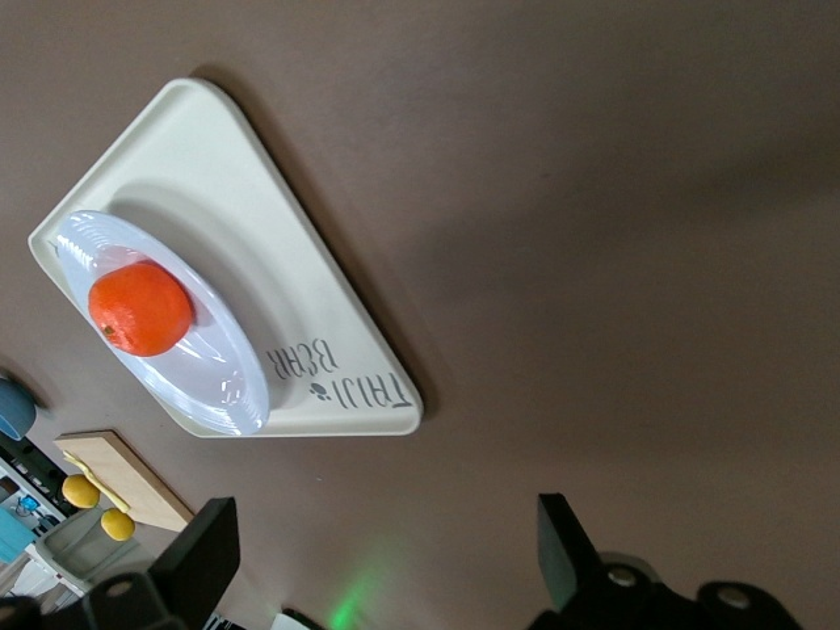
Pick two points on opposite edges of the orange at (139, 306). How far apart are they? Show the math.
Real size ≈ 7.0 cm
Opposite edges: (114, 272), (169, 347)
Apparent size = √((169 − 114)² + (347 − 272)²) = 93 px
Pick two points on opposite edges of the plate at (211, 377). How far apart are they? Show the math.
Real size ≈ 21.5 cm
Opposite edges: (63, 222), (264, 423)
Apparent size = √((264 − 63)² + (423 − 222)²) = 284 px
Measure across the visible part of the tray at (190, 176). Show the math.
Real size ≈ 27.1 cm
Opposite edges: (108, 151), (355, 435)
Apparent size = √((355 − 108)² + (435 − 151)²) = 376 px
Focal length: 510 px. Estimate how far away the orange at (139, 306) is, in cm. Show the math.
Depth = focal length × real size / apparent size = 510 × 7.0 / 93 = 38.4 cm
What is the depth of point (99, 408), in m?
0.762
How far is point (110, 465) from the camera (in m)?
0.875
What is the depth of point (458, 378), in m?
0.326
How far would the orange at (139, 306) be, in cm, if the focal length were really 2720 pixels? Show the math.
Depth = focal length × real size / apparent size = 2720 × 7.0 / 93 = 204.7 cm
